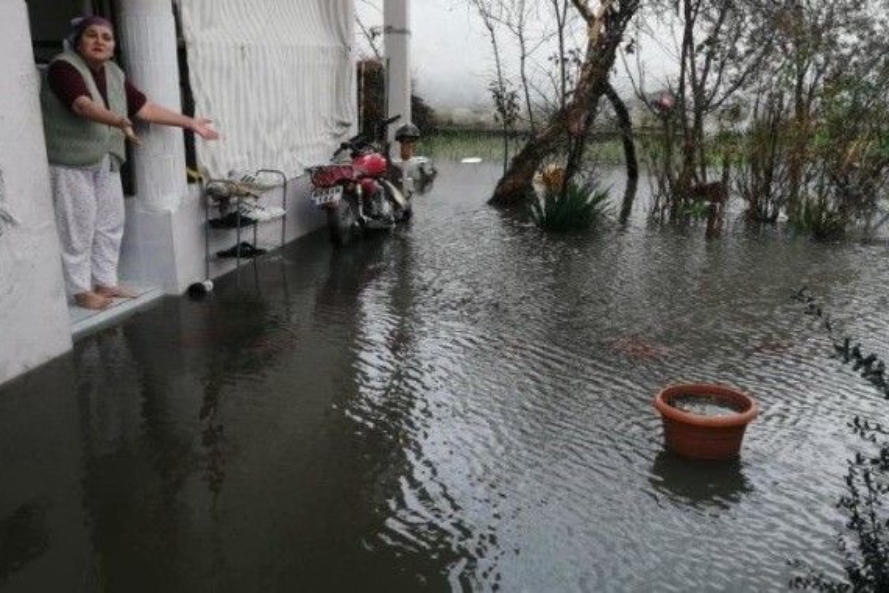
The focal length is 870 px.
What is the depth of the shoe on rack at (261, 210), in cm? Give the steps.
Endpoints: (238, 205), (283, 215)
Actual span: about 34.9 cm
Span in the image = sqrt((283 - 238)^2 + (215 - 205)^2) = 46 px
Depth = focal length * actual span / span in the image = 870 * 34.9 / 46 = 660.1 cm
